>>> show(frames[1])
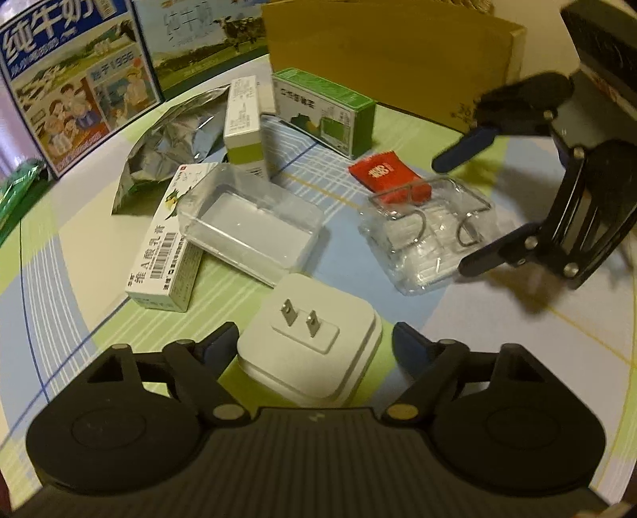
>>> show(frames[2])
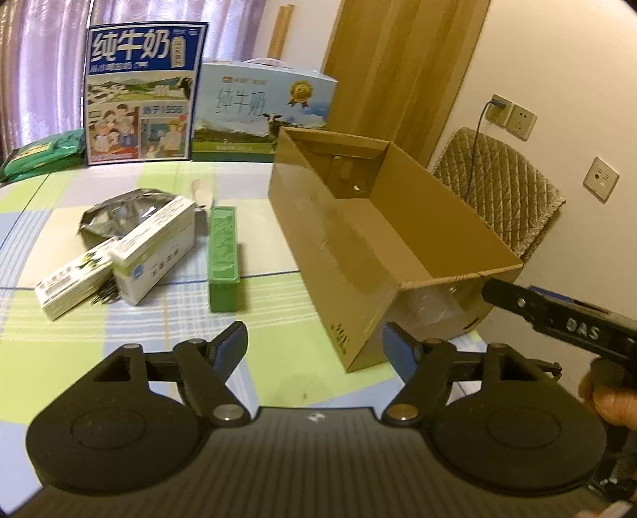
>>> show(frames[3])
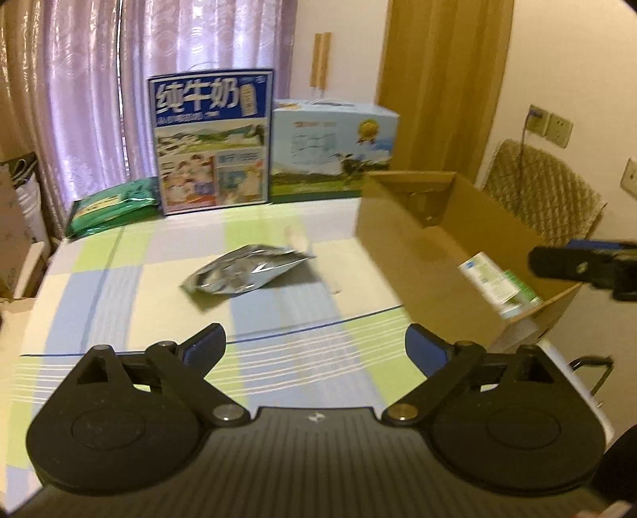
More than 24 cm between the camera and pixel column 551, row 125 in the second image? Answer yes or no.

Yes.

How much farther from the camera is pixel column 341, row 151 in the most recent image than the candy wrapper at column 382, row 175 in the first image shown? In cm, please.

36.7 cm.

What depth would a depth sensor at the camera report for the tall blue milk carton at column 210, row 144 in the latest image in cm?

48.7 cm.

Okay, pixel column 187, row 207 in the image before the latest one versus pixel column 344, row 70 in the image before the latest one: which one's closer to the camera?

Pixel column 187, row 207 in the image before the latest one.

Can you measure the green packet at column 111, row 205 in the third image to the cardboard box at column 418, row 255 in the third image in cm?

54.2 cm.

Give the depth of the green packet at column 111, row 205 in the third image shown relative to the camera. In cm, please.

46.9 cm.

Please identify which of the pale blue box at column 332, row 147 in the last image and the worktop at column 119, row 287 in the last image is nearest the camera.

The worktop.

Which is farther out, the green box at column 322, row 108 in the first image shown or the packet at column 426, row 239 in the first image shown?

The green box.

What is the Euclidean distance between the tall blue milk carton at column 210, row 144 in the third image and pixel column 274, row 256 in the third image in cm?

25.6 cm.

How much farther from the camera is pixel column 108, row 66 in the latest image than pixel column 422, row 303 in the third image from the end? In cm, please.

70.7 cm.

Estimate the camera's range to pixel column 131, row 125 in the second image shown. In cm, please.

43.2 cm.

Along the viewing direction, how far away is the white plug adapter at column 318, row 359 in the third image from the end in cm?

12.1 cm.

